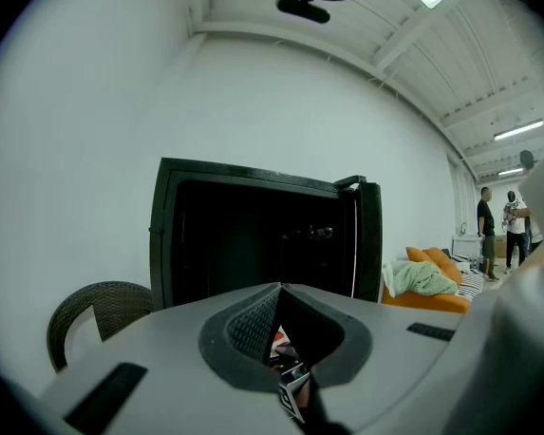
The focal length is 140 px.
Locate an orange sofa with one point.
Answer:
[433,303]

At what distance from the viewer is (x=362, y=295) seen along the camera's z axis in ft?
0.77

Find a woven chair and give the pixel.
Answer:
(98,309)

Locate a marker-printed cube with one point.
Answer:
(293, 389)

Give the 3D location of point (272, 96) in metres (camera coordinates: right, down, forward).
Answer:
(-0.011, -0.864, 0.840)

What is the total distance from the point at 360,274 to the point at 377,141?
1.37 metres

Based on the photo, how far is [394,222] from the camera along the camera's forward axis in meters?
1.02

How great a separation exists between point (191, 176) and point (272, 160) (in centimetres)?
69.2

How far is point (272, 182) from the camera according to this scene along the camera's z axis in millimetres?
244

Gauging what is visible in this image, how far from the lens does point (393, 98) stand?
1.19m

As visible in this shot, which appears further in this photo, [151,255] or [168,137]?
[168,137]

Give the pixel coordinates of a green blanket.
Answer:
(425,278)

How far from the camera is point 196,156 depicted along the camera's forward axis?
0.73 meters

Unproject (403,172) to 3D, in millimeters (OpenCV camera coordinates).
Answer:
(1329, -454, 1085)

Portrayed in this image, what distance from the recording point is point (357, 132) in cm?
97.5

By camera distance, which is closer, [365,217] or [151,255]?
[151,255]

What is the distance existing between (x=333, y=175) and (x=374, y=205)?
29.09 inches

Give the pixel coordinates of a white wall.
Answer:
(116, 97)

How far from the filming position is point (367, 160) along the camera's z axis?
97.8 cm

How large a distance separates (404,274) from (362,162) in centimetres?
91.4

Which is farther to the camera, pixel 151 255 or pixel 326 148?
pixel 326 148

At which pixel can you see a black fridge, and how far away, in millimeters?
[248, 238], 528 millimeters

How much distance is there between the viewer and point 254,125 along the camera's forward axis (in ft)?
2.65
